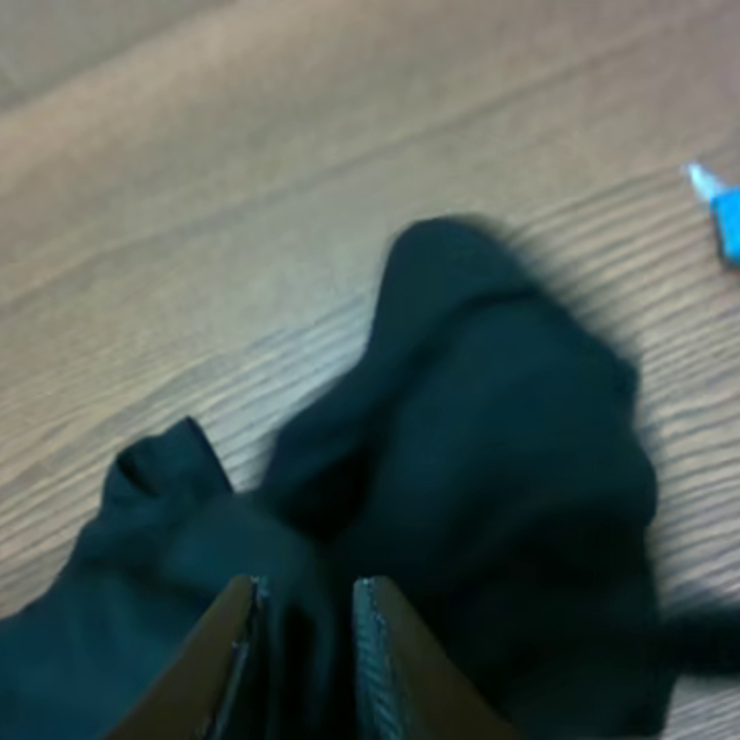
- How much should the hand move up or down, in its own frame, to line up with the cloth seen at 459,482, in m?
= down 0.108
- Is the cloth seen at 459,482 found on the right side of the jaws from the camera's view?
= Yes
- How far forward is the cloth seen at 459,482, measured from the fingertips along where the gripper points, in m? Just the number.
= 0.191
